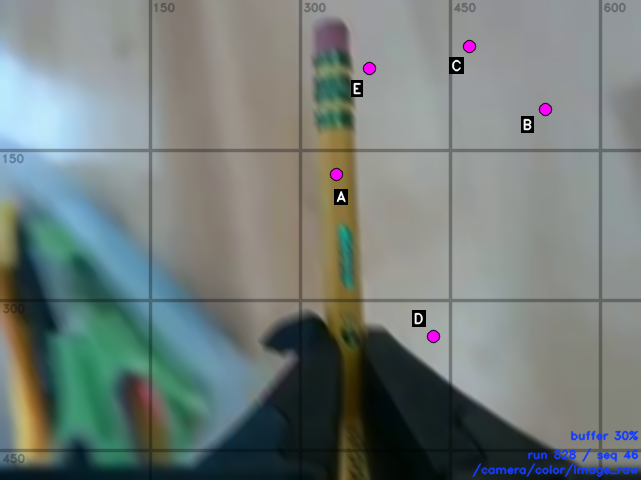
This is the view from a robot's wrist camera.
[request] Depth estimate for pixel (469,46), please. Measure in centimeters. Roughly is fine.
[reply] 17 centimeters
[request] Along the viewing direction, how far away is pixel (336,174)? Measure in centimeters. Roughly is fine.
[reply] 10 centimeters
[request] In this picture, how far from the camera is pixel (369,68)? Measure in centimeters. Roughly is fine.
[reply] 19 centimeters
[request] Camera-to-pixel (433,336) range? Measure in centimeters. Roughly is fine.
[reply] 16 centimeters
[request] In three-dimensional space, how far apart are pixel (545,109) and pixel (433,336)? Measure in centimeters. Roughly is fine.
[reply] 7 centimeters
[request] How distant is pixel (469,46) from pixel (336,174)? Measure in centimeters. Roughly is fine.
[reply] 9 centimeters
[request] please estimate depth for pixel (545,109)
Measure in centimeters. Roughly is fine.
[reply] 15 centimeters
